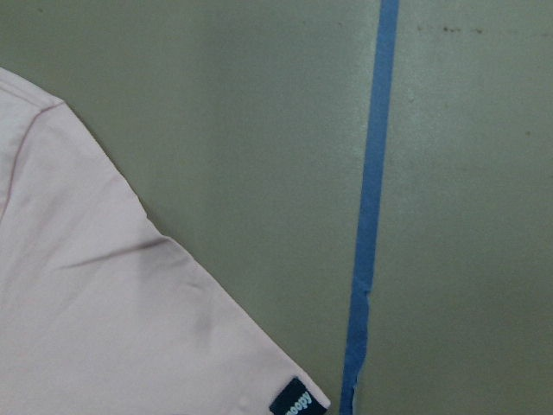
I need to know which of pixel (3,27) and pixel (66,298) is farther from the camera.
pixel (3,27)
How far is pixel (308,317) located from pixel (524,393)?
~4.1 in
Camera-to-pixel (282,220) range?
~8.4 in
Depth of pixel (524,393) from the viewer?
~7.2 in
